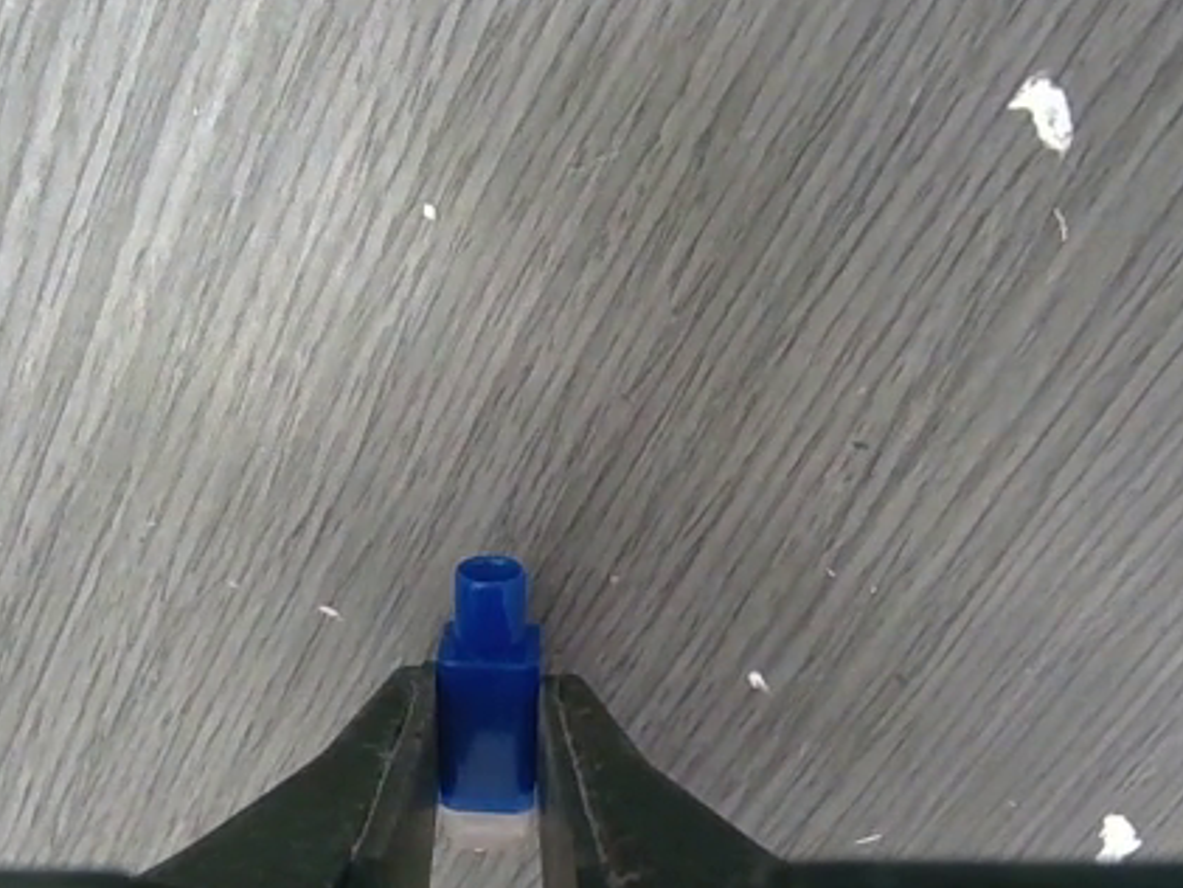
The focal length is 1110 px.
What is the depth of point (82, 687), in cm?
15.9
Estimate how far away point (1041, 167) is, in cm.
12.8
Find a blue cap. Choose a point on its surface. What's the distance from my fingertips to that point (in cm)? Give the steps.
Where the fingertips would meet: at (485, 690), depth ~ 14.9 cm
Blue cap: at (490, 658), depth ~ 13.6 cm
Ahead = object depth - fingertip depth = 13.6 - 14.9 = -1.3 cm
Right of the fingertips ~ 0.1 cm
Down from the fingertips ~ -0.5 cm
Distance = sqrt(ahead**2 + right**2 + down**2) = sqrt((-1.3)**2 + 0.1**2 + (-0.5)**2) = 1.4 cm
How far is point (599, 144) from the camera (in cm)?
12.9
